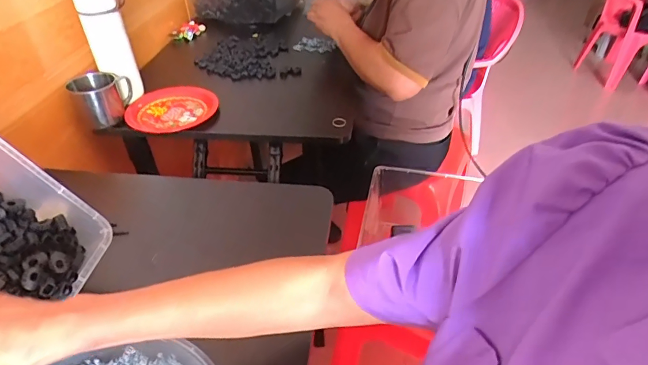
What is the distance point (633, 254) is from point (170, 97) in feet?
2.69

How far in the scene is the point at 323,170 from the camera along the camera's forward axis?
1.03m

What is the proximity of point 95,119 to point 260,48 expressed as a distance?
43.8 centimetres

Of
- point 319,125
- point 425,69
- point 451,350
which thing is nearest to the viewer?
point 451,350

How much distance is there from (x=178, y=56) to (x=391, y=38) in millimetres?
574

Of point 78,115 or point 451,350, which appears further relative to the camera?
point 78,115

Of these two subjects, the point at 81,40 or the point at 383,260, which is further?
the point at 81,40

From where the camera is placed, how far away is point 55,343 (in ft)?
0.94

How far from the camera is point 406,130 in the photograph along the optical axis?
3.154 feet

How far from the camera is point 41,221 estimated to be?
444 mm

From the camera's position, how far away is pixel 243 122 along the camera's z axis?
1.00 m

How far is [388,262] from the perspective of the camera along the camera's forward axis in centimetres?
30.1

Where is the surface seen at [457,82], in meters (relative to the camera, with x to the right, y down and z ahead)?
(0.300, -0.224, 0.933)

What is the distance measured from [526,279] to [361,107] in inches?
30.35

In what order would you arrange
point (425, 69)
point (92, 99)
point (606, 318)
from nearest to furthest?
point (606, 318) → point (92, 99) → point (425, 69)

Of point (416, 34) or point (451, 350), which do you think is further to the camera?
point (416, 34)

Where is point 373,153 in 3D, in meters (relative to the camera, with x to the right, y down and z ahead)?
(0.118, -0.069, 0.978)

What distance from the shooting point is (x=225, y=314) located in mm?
340

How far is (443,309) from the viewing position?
0.28 meters

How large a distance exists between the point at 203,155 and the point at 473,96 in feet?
4.46

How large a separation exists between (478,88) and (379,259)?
67.11 inches

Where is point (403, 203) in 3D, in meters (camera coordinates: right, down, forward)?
(0.223, 0.057, 1.160)

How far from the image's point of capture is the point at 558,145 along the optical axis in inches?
9.82
